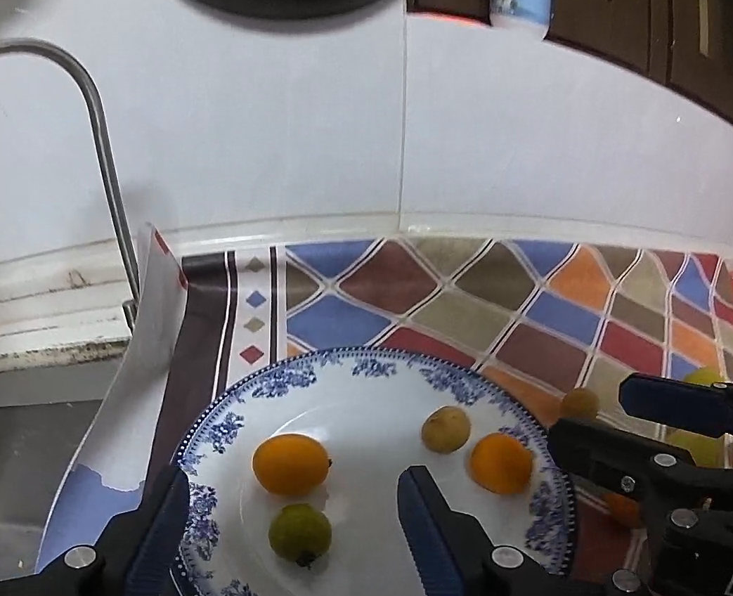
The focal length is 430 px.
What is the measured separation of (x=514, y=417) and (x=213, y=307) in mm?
252

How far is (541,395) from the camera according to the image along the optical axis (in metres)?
0.287

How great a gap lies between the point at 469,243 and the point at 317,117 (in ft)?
0.579

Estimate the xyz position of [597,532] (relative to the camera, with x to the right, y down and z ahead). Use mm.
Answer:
(136, 122, 192)

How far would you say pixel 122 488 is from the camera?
0.202 meters

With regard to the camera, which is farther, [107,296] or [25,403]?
[107,296]

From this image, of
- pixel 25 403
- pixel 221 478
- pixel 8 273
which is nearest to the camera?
pixel 221 478

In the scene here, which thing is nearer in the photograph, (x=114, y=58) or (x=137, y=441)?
(x=137, y=441)

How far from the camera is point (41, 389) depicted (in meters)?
0.275

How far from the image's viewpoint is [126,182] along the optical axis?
0.320m

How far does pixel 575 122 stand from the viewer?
38.5cm

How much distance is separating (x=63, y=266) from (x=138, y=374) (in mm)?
182

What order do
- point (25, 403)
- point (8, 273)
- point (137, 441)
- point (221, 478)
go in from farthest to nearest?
point (8, 273)
point (25, 403)
point (137, 441)
point (221, 478)

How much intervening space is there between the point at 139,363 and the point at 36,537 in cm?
13.5

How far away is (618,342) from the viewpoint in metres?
0.354

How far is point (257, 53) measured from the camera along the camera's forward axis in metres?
0.297

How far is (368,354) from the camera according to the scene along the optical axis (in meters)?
0.293

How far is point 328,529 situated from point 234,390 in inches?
4.57

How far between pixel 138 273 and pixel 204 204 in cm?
10.3

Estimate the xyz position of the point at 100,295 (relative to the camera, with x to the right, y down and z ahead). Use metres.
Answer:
(-0.243, -0.009, 0.344)

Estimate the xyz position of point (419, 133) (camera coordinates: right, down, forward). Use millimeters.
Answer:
(51, -146, 364)

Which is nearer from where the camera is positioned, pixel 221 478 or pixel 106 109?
pixel 221 478

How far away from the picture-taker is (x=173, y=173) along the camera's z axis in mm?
329
